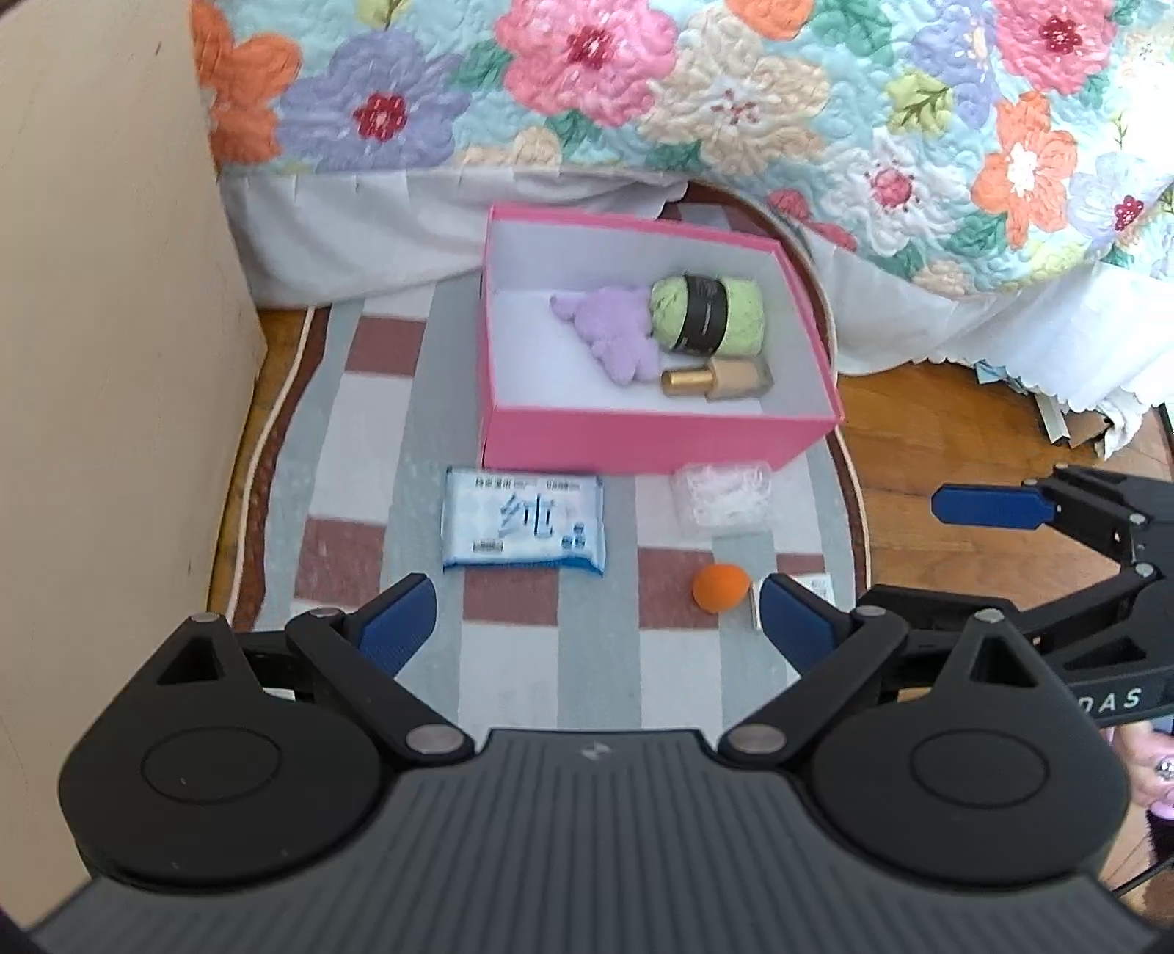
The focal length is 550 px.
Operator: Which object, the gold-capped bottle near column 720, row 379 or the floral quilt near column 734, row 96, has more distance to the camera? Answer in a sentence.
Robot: Of the pair the gold-capped bottle near column 720, row 379 and the floral quilt near column 734, row 96, the one farther out is the gold-capped bottle.
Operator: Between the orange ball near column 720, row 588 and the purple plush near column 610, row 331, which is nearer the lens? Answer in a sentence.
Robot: In this photo, of the purple plush near column 610, row 331 and the orange ball near column 720, row 588, the one closer to the camera is the orange ball.
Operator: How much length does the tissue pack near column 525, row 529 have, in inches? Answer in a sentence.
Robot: From one end to the other, the tissue pack near column 525, row 529 is roughly 4.8 inches.
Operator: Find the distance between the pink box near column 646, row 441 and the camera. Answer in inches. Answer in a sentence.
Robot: Measured from the camera, the pink box near column 646, row 441 is 16.1 inches away.
